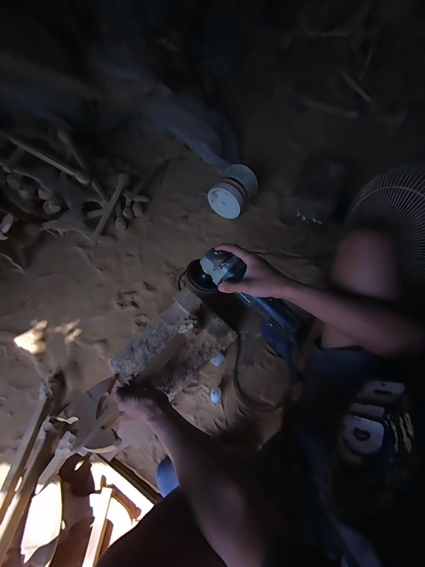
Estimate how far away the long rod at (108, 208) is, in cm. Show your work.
Endpoints: (126, 173), (93, 243)
Physical size ≈ 37.8 cm
Size in pixels = sqrt((126 - 93)^2 + (243 - 173)^2) = 77 px
Focal length ≈ 220 px
Distance = focal length * physical size / size in pixels = 220 * 37.8 / 77 = 108.0 cm
